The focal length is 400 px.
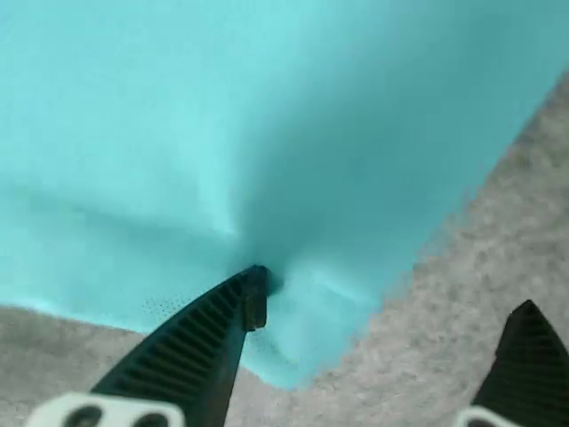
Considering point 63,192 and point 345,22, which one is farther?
point 63,192

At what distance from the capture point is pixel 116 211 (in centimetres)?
13.0

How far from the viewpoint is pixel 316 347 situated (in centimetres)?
17.2

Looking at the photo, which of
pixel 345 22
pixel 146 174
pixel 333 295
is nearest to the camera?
pixel 345 22

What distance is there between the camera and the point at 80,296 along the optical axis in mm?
152

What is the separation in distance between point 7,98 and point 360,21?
95 mm

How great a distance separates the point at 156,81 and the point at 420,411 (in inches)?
7.82

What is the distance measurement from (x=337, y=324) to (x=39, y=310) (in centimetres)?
11.8

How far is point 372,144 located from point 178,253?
0.248 ft

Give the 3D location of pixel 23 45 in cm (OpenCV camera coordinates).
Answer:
(-6.7, -4.2, 9.9)

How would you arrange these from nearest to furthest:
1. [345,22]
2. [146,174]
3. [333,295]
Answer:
[345,22]
[146,174]
[333,295]

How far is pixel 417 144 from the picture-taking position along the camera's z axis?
0.378 ft

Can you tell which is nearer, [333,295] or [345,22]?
[345,22]

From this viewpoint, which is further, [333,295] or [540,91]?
[333,295]

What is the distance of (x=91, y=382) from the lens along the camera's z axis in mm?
191

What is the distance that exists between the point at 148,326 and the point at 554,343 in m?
0.138

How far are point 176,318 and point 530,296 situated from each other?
0.133m

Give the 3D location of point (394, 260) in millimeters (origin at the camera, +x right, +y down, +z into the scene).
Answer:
(36, 16, 143)

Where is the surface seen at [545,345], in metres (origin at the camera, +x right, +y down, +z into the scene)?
(0.056, 0.029, 0.090)

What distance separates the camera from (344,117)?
11.1 cm

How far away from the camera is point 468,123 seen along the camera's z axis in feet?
0.366

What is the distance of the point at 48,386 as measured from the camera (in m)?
0.195

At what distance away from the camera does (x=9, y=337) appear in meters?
0.171
